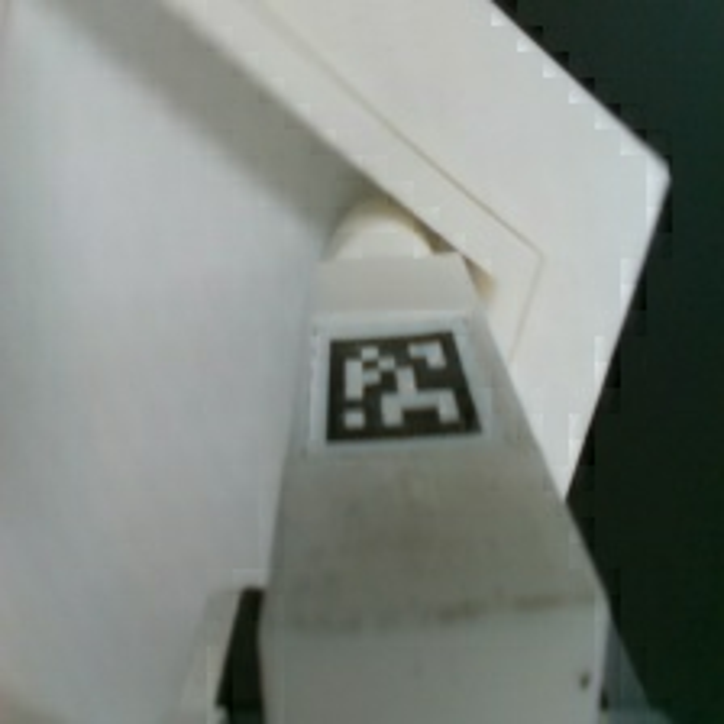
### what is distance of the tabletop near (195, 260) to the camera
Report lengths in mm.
Close to 135 mm.

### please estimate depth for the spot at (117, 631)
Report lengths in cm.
Its depth is about 15.2 cm.

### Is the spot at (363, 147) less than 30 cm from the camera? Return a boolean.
True

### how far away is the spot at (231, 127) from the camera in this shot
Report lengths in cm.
It's about 13.0 cm away.

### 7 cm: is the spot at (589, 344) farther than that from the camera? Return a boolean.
True

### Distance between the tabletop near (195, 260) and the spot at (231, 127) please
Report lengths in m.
About 0.022 m.

